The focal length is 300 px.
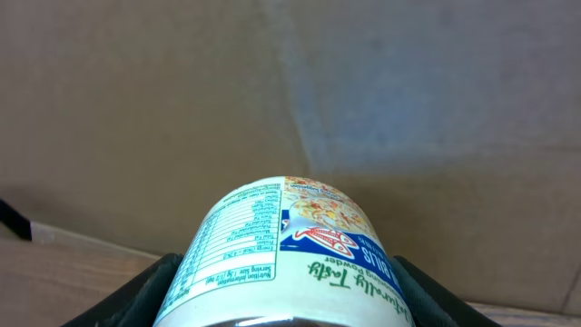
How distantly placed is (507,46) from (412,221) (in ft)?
0.365

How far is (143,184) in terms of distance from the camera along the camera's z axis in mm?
274

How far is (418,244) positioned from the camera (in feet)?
0.654

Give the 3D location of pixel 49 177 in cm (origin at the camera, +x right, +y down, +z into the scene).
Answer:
(-28.2, 1.8, 34.5)

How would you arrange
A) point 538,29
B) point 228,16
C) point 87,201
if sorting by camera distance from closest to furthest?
point 538,29, point 228,16, point 87,201

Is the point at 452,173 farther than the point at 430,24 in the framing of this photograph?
Yes

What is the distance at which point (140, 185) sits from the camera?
27.8 cm

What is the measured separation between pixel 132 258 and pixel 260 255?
0.352 m

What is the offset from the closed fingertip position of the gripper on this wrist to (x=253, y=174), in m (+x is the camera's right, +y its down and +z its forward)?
(-0.024, -0.026, 0.116)

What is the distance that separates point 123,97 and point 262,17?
129mm

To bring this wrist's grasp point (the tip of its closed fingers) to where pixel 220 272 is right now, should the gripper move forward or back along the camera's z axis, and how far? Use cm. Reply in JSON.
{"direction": "back", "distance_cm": 2.8}

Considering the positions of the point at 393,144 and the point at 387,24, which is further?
the point at 393,144

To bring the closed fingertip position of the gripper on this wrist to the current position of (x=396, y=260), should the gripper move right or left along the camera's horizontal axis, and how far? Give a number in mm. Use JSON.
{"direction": "right", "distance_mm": 32}

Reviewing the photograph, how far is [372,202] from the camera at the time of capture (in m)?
0.189

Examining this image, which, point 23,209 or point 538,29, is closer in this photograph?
point 538,29

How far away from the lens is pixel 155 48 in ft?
0.565

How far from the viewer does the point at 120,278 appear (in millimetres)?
330

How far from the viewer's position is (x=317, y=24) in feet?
0.436

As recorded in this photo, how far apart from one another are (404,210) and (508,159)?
0.207ft

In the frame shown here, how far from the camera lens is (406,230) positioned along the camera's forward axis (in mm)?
195

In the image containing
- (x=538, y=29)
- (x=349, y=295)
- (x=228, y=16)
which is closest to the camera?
(x=349, y=295)

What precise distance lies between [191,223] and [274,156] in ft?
0.470

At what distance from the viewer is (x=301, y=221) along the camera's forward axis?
7.7 centimetres

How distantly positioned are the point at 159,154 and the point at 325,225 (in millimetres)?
197

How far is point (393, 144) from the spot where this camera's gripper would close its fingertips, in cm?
9.6

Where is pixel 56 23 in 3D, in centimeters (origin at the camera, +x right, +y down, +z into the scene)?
(-14.8, -8.9, 18.7)

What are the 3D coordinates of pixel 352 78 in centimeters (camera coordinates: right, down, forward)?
(3.1, -4.1, 14.3)
